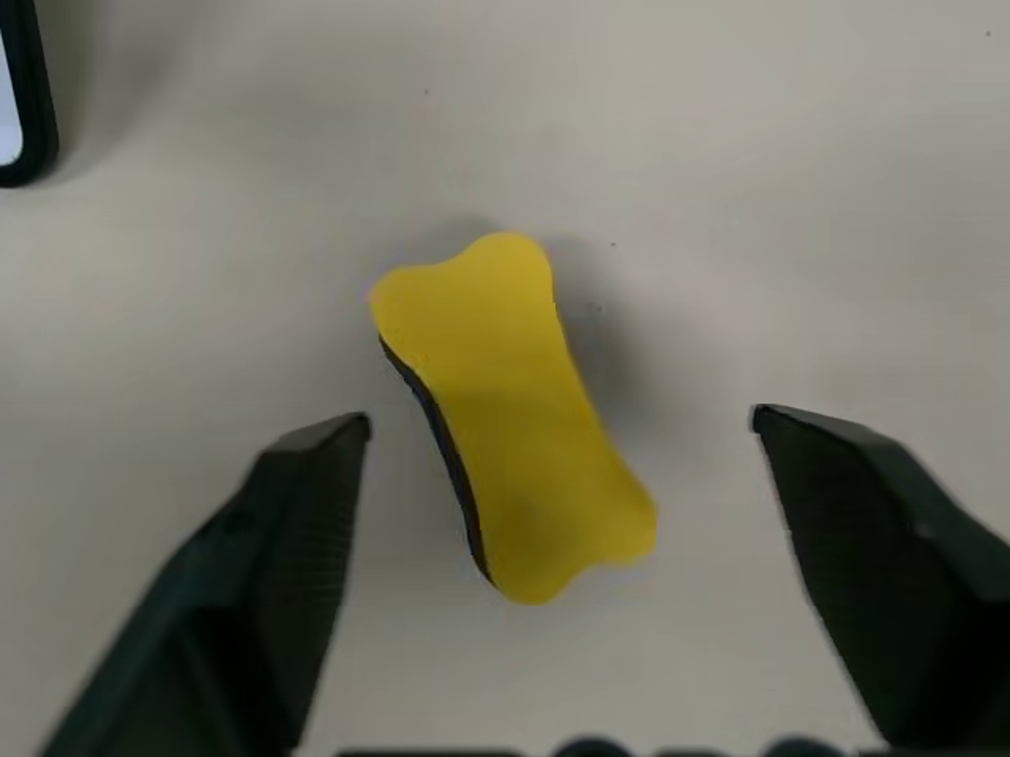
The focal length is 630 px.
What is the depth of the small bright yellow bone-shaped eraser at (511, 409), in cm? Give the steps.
Actual size ≈ 6.8 cm
Opposite edges: (446, 260), (582, 571)
Size in the image = √((582 - 446)² + (571 - 260)²) = 339 px
Depth = focal length · actual size / size in the image = 630 · 6.8 / 339 = 12.6 cm
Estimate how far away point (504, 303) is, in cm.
13.0
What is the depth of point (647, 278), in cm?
15.6
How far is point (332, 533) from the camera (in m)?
0.084
